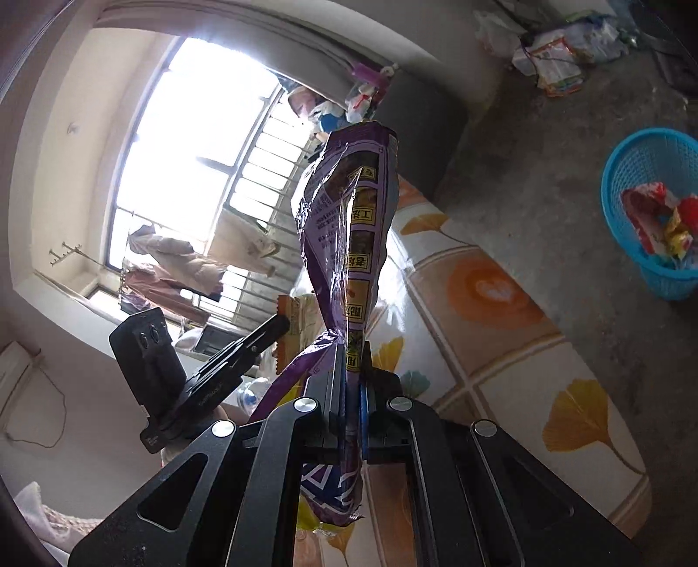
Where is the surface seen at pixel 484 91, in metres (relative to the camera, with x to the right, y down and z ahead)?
(0.576, -0.890, 0.867)

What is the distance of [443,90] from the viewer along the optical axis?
37.98 inches

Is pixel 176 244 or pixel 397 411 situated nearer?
pixel 397 411

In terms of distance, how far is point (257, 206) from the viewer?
2.262 metres

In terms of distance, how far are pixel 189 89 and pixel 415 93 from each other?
1.956m

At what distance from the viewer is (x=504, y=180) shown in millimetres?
746

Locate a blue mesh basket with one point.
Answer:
[655,210]

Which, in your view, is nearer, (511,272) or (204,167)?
(511,272)

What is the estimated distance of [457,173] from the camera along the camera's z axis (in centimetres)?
100.7

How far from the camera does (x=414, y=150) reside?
101.8 cm

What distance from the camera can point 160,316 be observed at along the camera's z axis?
7.32 inches

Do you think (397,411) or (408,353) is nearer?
(397,411)

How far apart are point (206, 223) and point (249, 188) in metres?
0.548

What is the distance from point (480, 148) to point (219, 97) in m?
2.156

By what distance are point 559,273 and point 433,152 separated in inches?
31.31

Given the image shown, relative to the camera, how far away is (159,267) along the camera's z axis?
1891mm

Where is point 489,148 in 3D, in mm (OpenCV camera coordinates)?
(514, -541, 851)

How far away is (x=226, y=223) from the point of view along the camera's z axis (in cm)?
207.6
